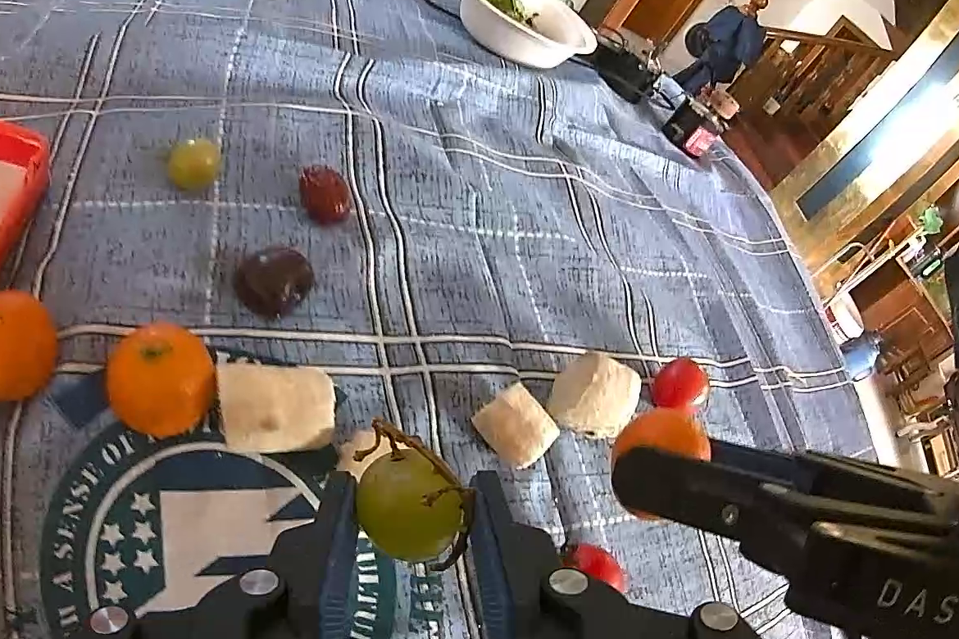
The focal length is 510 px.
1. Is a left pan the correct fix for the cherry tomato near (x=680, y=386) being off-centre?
no
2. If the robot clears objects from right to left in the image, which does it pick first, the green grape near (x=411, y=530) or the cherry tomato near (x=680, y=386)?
the cherry tomato
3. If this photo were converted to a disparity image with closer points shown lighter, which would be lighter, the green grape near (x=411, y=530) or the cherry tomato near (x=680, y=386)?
the green grape
